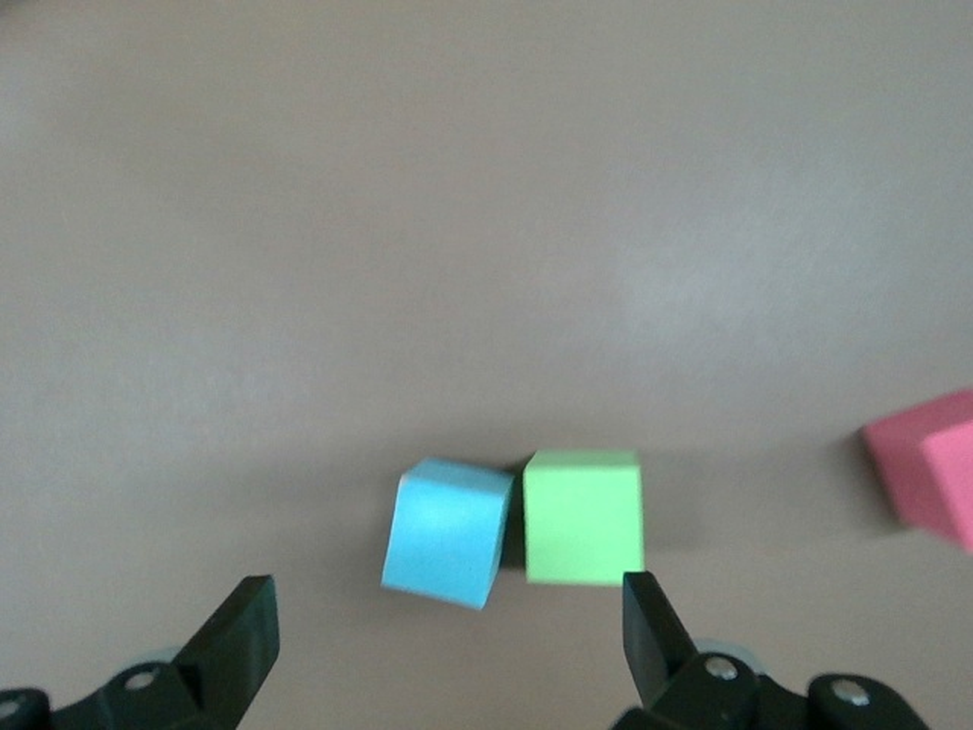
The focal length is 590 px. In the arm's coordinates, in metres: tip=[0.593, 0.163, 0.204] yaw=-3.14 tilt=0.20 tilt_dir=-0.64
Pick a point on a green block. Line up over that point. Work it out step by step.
Green block: at (583, 495)
Spot straight below the gripper: (524, 464)
Offset right in the picture ≈ 0.036 m
Offset up in the picture ≈ -0.006 m
Picture right, in the arm's axes = (cos(yaw), sin(yaw)) = (cos(-3.14), sin(-3.14)) = (-1.000, -0.002)
Picture up, in the arm's axes = (-sin(yaw), cos(yaw)) = (0.002, -1.000)
Move = offset right * picture right + offset up * picture up = 0.036 * (-1.000, -0.002) + (-0.006) * (0.002, -1.000) = (-0.036, 0.006) m
Goal = tip + move = (0.593, 0.163) + (-0.036, 0.006) = (0.557, 0.169) m
Distance to move = sqrt((-0.036)^2 + 0.006^2) = 0.036 m
Lined up before the move (within 0.02 m)? 0.036 >= 0.02, so no
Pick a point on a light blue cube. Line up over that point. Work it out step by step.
Light blue cube: at (450, 505)
Spot straight below the gripper: (524, 464)
Offset right in the picture ≈ -0.034 m
Offset up in the picture ≈ -0.013 m
Picture right, in the arm's axes = (cos(yaw), sin(yaw)) = (cos(-3.14), sin(-3.14)) = (-1.000, -0.002)
Picture up, in the arm's axes = (-sin(yaw), cos(yaw)) = (0.002, -1.000)
Move = offset right * picture right + offset up * picture up = -0.034 * (-1.000, -0.002) + (-0.013) * (0.002, -1.000) = (0.034, 0.013) m
Goal = tip + move = (0.593, 0.163) + (0.034, 0.013) = (0.627, 0.176) m
Distance to move = sqrt(0.034^2 + 0.013^2) = 0.036 m
Lined up before the move (within 0.02 m)? 0.036 >= 0.02, so no
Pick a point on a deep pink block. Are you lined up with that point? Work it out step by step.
Deep pink block: at (920, 447)
Spot straight below the gripper: (524, 464)
Offset right in the picture ≈ 0.202 m
Offset up in the picture ≈ 0.019 m
Picture right, in the arm's axes = (cos(yaw), sin(yaw)) = (cos(-3.14), sin(-3.14)) = (-1.000, -0.002)
Picture up, in the arm's axes = (-sin(yaw), cos(yaw)) = (0.002, -1.000)
Move = offset right * picture right + offset up * picture up = 0.202 * (-1.000, -0.002) + 0.019 * (0.002, -1.000) = (-0.202, -0.019) m
Goal = tip + move = (0.593, 0.163) + (-0.202, -0.019) = (0.391, 0.144) m
Distance to move = sqrt((-0.202)^2 + (-0.019)^2) = 0.203 m
Lined up (within 0.02 m)? 0.203 >= 0.02, so no
